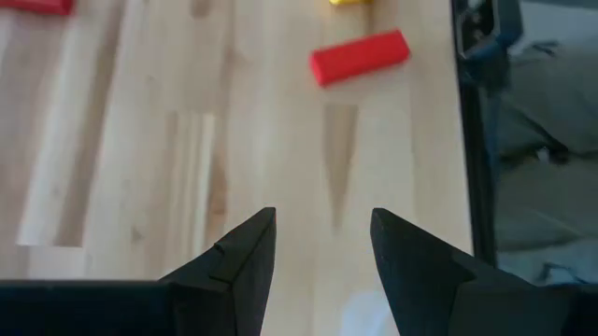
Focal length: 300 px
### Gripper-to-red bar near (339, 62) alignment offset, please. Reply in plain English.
The lateral and vertical move bringing the gripper in line with the red bar near (339, 62) is 23 mm right and 55 mm up.

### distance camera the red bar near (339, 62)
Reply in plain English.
The estimated depth of the red bar near (339, 62) from the camera is 269 mm.

